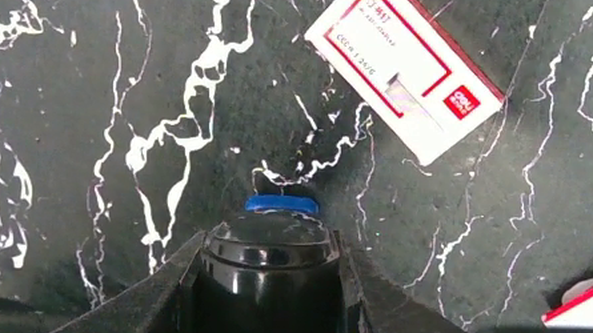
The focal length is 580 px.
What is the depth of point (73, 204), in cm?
32.4
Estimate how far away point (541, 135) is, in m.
0.216
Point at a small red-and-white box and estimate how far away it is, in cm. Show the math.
Pixel: (379, 37)
Endpoints: (364, 99), (442, 29)
Span in the image = sqrt((442 - 364)**2 + (99 - 29)**2) = 105 px
Actual span ~ 3.8 cm
Distance = focal length * actual span / span in the image = 580 * 3.8 / 105 = 21.0 cm
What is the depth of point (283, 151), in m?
0.261
